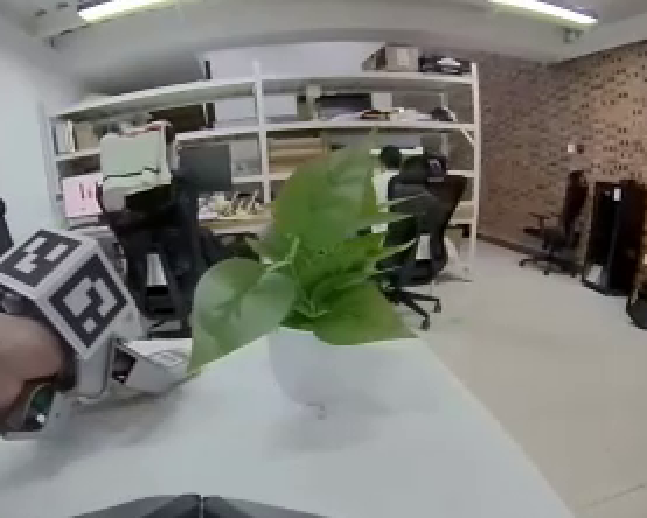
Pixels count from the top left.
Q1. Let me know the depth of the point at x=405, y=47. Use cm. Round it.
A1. ~305 cm.

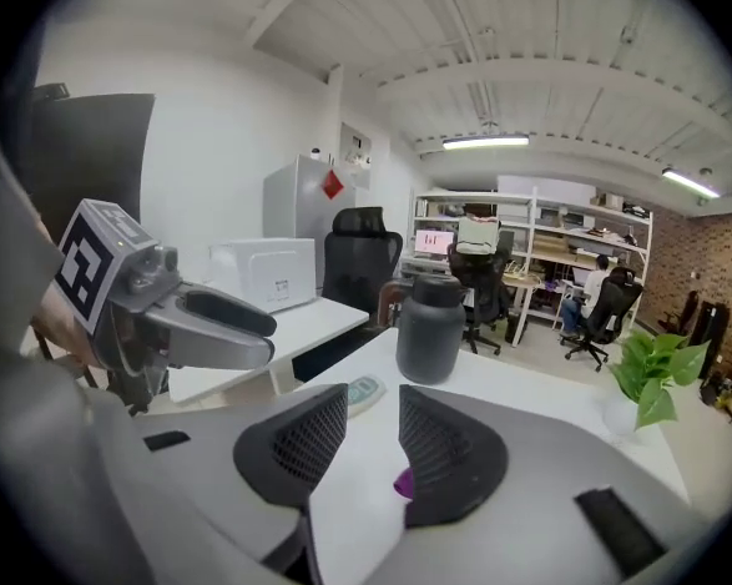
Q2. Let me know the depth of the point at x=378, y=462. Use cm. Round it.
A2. ~22 cm.

